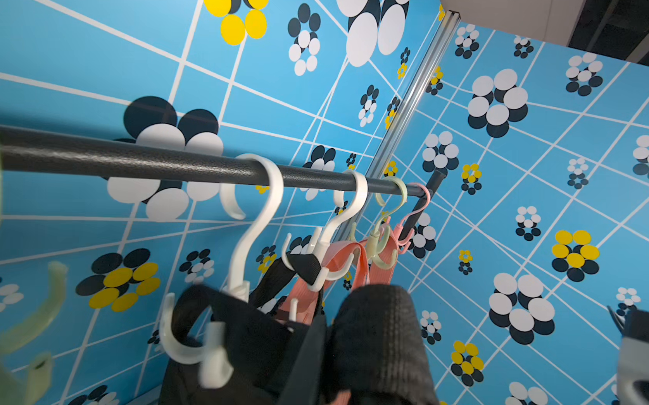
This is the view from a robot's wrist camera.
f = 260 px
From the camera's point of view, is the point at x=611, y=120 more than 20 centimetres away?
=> yes
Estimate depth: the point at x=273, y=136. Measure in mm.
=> About 465 millimetres.
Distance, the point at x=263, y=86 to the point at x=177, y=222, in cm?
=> Approximately 24.3 centimetres.
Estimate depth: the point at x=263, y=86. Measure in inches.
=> 15.7 inches, roughly.
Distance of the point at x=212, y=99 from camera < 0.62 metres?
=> yes
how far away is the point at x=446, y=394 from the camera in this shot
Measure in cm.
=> 72.6 centimetres from the camera.
